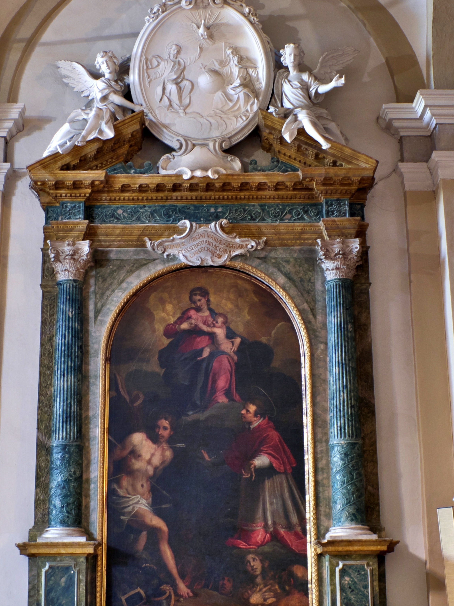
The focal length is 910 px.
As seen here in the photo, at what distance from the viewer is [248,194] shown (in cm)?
879

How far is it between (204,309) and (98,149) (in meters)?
1.85

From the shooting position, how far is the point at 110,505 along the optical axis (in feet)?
26.7

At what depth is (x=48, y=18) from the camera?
9.43 metres

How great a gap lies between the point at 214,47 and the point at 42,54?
1803 millimetres

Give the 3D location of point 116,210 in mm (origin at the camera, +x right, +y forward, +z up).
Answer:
(-1073, 8831, 898)

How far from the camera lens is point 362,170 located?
866 centimetres

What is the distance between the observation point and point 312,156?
8.77 metres

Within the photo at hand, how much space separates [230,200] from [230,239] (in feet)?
1.31

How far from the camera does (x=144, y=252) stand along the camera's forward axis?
347 inches

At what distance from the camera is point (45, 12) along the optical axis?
30.9ft

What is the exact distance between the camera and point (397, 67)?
369 inches

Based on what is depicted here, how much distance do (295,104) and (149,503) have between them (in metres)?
4.04

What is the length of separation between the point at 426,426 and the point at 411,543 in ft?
3.46

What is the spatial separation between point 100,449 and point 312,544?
6.81 feet

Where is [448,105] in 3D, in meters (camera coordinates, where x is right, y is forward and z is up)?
(2.16, 8.90, 1.92)

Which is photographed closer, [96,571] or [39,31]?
[96,571]

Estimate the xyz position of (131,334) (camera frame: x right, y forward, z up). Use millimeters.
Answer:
(-910, 8631, -303)

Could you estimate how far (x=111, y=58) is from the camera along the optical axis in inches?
353
